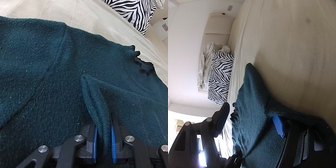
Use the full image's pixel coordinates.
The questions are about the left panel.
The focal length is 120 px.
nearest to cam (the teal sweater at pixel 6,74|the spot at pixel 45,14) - the teal sweater at pixel 6,74
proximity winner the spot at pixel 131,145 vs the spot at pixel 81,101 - the spot at pixel 131,145
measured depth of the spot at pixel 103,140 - 0.092 meters
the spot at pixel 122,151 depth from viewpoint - 0.067 meters
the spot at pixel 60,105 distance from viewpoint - 0.107 meters
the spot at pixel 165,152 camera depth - 0.055 meters
